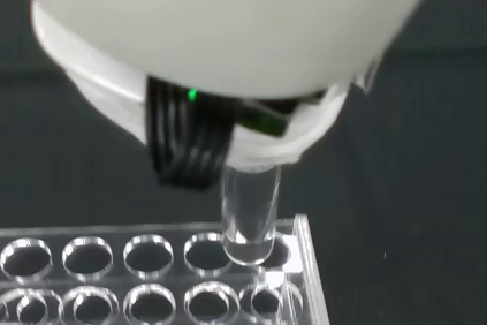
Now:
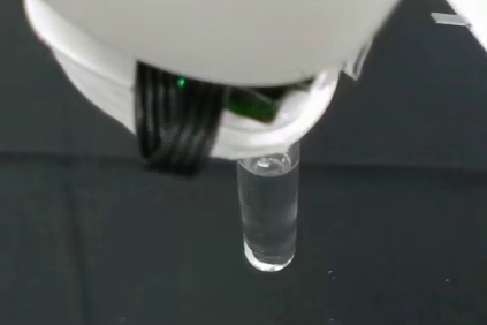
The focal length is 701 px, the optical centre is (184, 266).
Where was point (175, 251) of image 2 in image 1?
[466, 152]
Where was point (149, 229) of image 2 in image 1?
[429, 131]
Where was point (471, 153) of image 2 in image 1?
out of view
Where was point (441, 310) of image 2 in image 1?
out of view
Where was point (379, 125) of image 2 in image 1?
out of view
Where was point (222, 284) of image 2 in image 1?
out of view
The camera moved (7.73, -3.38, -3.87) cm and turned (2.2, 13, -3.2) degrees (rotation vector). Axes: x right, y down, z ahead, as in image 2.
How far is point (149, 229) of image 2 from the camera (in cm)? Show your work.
Match in image 1: (429, 131)
Lens distortion: small
With the camera's turn undone = (429, 131) rotated by (-2.2, -13, 3.2) degrees = (266, 174)
Disparity in x = 266 - 149 = 117 px
Pixels from centre = 266 - 184 = 82 px
Depth = (focal length × move right - pixels from centre × move ahead) / disparity = (701 × 7.73 - 82 × (-3.87)) / 117 = (5418.73 - (-317.34)) / 117 = 5736.07 / 117 = 49.0 cm
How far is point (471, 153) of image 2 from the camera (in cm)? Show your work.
Match in image 1: out of view, so can't triangulate
Depth ≈ 64.8 cm
